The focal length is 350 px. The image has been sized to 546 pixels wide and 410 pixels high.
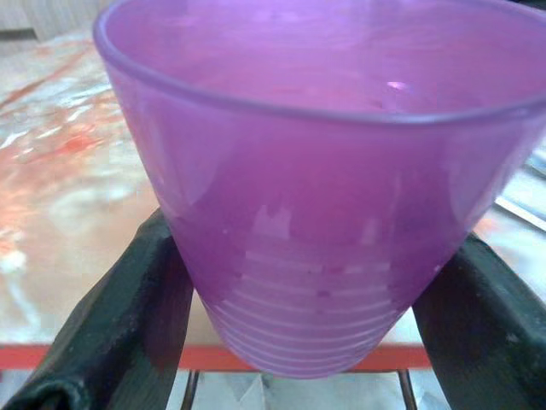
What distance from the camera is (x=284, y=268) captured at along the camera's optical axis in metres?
0.057

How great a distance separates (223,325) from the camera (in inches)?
3.23

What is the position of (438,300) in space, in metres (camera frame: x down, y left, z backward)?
(0.020, -0.034, -0.071)

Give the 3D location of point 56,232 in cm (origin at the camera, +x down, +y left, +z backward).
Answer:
(1.5, 11.1, -17.5)

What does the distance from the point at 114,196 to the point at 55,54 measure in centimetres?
42.4

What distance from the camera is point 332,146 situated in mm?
50

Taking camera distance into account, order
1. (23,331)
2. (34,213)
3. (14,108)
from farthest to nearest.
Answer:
1. (14,108)
2. (34,213)
3. (23,331)

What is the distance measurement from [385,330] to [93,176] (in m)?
0.200

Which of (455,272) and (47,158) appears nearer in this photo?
(455,272)

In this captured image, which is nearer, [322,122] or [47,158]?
[322,122]

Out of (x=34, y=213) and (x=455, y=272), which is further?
(x=34, y=213)

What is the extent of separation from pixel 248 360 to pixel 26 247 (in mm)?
137

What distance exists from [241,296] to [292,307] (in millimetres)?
10

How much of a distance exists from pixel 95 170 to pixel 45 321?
112 millimetres

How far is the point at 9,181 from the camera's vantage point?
8.40 inches

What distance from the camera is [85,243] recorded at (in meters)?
0.167

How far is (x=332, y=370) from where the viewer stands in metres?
0.090

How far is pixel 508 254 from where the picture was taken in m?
0.149

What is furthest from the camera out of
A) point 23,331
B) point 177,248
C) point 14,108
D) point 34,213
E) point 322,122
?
point 14,108

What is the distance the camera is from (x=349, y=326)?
7.0 centimetres

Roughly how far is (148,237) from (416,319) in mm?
61

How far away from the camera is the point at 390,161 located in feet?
0.167

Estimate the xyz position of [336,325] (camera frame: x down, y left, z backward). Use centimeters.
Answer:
(2.5, -1.2, -6.9)
